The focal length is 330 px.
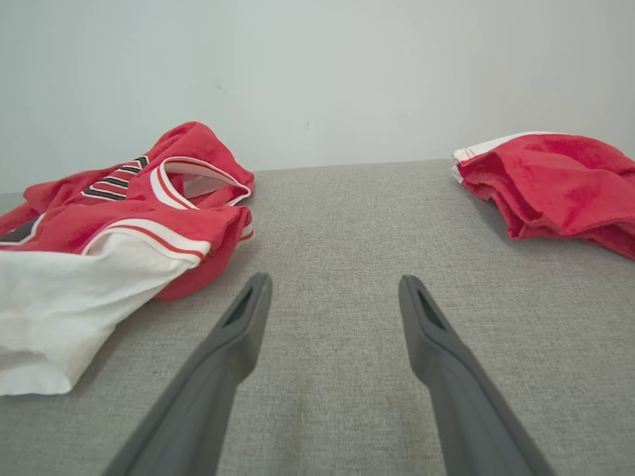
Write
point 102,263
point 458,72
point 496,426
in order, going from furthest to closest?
point 458,72 > point 102,263 > point 496,426

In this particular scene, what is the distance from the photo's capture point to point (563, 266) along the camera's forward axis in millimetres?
213

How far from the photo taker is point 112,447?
0.508 ft

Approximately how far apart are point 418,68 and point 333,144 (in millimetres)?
212

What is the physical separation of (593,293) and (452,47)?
52.4cm

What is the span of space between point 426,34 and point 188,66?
1.417 ft

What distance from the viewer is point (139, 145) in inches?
27.49

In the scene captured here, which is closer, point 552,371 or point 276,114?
point 552,371

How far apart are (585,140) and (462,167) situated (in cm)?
11.6

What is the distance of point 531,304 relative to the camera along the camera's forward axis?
0.190 m

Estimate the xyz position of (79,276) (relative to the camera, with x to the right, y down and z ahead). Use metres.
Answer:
(-0.123, 0.020, 0.174)

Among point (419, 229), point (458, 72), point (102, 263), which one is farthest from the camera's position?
point (458, 72)

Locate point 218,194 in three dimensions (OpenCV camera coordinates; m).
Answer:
(-0.090, -0.040, 0.304)

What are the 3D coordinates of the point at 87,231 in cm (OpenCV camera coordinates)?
(-13.9, -0.4, 20.3)

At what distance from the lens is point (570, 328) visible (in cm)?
17.5

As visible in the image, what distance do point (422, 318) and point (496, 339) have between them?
11.9 centimetres

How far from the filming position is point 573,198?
0.705 feet

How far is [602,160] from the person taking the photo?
0.895 feet

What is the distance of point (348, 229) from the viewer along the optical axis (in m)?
0.268

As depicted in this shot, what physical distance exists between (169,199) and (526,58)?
642mm

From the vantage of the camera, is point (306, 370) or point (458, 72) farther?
point (458, 72)

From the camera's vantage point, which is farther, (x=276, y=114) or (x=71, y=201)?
(x=276, y=114)

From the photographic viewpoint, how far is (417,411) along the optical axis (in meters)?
0.151
